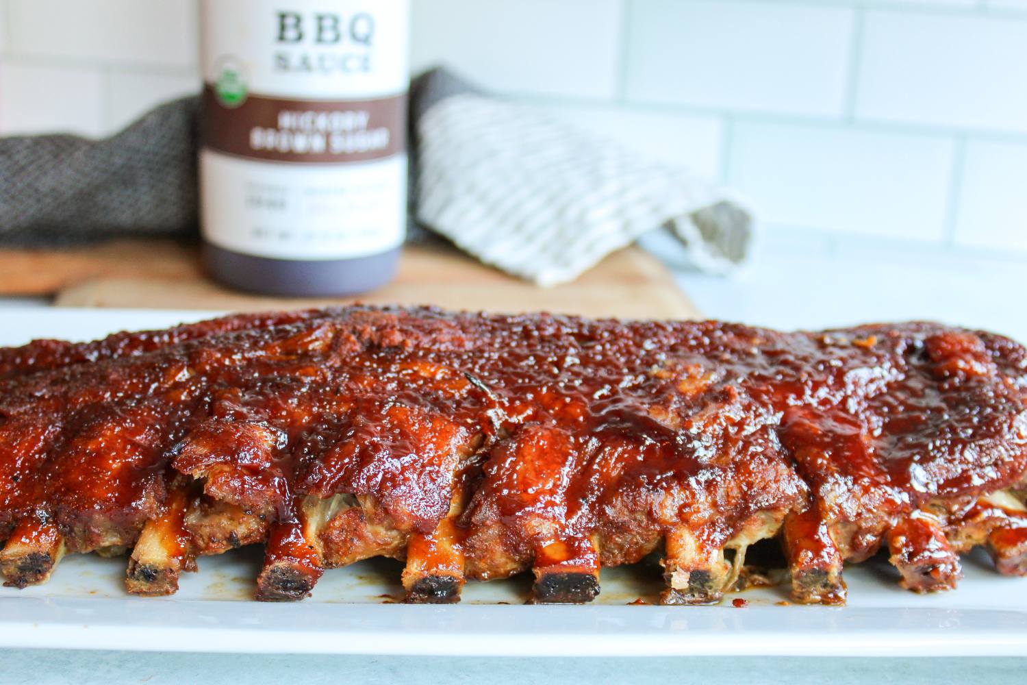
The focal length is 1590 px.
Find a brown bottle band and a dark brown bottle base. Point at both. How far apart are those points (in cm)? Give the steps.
Brown bottle band: at (306, 129), depth ~ 53.8 cm
Dark brown bottle base: at (300, 273), depth ~ 55.3 cm
Gap across the image ~ 4.8 cm
Depth gap = 55.3 - 53.8 = 1.5 cm
Total distance = sqrt(gap across the image**2 + depth gap**2) = sqrt(4.8**2 + 1.5**2) = 5.0 cm
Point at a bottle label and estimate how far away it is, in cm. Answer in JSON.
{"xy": [302, 207], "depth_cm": 54.5}
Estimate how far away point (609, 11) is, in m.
0.682
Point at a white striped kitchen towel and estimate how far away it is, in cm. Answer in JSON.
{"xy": [554, 190], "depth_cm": 62.2}
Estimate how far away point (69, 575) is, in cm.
39.6
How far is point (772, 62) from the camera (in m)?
0.687
